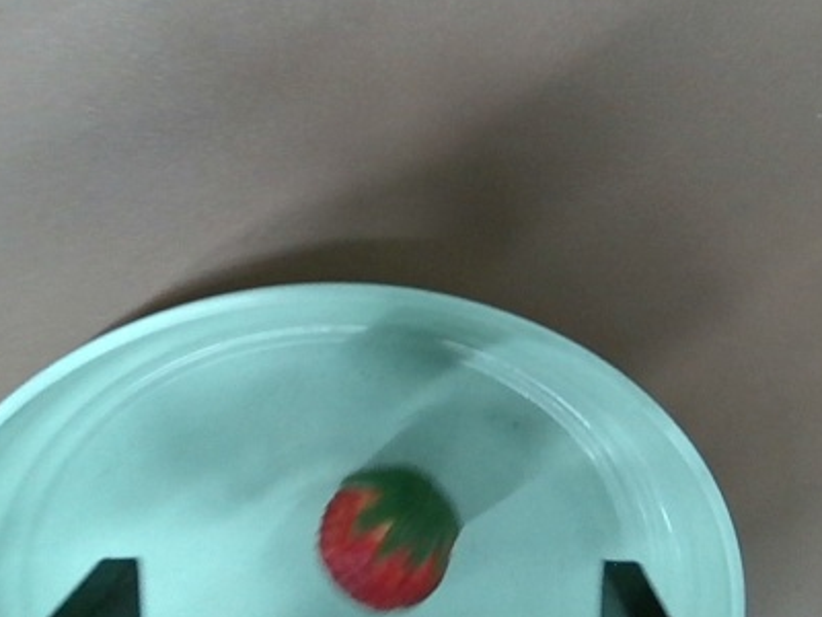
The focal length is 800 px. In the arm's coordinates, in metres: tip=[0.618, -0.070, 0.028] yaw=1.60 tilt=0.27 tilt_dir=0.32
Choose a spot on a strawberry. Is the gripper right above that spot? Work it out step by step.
Strawberry: pixel (391, 527)
Going straight down, the gripper lands at: (372, 550)
Error right in the image ~ 0.005 m
Error up in the image ~ 0.004 m
Image right, in the arm's axes = (cos(yaw), sin(yaw)) = (cos(1.60), sin(1.60)) = (-0.029, 1.000)
Image up, in the arm's axes = (-sin(yaw), cos(yaw)) = (-1.000, -0.029)
Move = error right * image right + error up * image up = 0.005 * (-0.029, 1.000) + 0.004 * (-1.000, -0.029) = (-0.004, 0.005) m
Goal = tip + move = (0.618, -0.070) + (-0.004, 0.005) = (0.614, -0.065) m
Distance to move = sqrt((-0.004)**2 + 0.005**2) = 0.006 m
Lined up (within 0.02 m)? 0.006 < 0.02, so yes
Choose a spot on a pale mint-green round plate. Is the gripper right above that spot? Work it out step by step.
Pale mint-green round plate: pixel (185, 445)
Going straight down, the gripper lands at: (372, 550)
Error right in the image ~ -0.043 m
Error up in the image ~ 0.015 m
Image right, in the arm's axes = (cos(yaw), sin(yaw)) = (cos(1.60), sin(1.60)) = (-0.029, 1.000)
Image up, in the arm's axes = (-sin(yaw), cos(yaw)) = (-1.000, -0.029)
Move = error right * image right + error up * image up = -0.043 * (-0.029, 1.000) + 0.015 * (-1.000, -0.029) = (-0.014, -0.043) m
Goal = tip + move = (0.618, -0.070) + (-0.014, -0.043) = (0.604, -0.113) m
Distance to move = sqrt((-0.014)**2 + (-0.043)**2) = 0.045 m
Lined up (within 0.02 m)? 0.045 >= 0.02, so no
